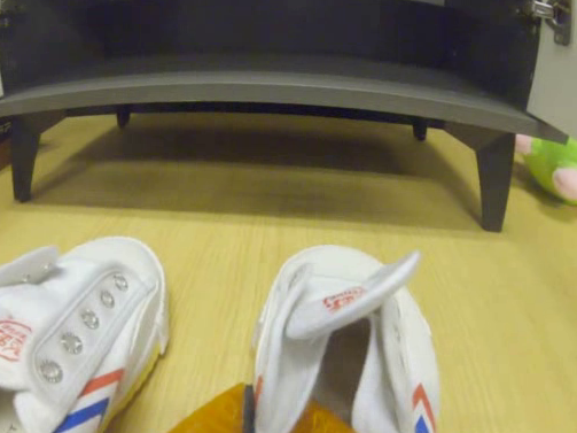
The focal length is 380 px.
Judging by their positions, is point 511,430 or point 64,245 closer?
point 511,430

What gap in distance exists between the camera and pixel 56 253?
0.145 metres

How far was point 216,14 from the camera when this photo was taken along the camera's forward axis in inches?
16.90

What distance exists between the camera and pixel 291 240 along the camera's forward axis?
0.280 metres

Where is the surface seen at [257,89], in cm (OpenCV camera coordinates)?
(-1.8, -9.1, 21.7)

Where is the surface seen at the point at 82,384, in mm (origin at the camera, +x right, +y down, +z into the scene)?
(-70, 64, 99)

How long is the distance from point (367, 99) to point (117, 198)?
23.6 cm

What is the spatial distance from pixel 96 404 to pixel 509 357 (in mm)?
235

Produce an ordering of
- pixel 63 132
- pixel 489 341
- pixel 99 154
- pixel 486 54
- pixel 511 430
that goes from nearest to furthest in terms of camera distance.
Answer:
pixel 511 430, pixel 489 341, pixel 486 54, pixel 99 154, pixel 63 132

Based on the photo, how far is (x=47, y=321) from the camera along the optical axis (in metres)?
0.104

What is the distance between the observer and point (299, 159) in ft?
1.352

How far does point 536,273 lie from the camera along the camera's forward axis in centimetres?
27.0

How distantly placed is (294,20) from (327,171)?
0.831 feet

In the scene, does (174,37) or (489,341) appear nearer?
(489,341)

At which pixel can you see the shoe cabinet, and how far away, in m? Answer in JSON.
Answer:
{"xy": [263, 86], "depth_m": 0.216}

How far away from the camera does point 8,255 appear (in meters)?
0.227

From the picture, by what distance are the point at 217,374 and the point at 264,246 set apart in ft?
0.400

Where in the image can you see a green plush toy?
(571,174)

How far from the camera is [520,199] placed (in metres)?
0.388
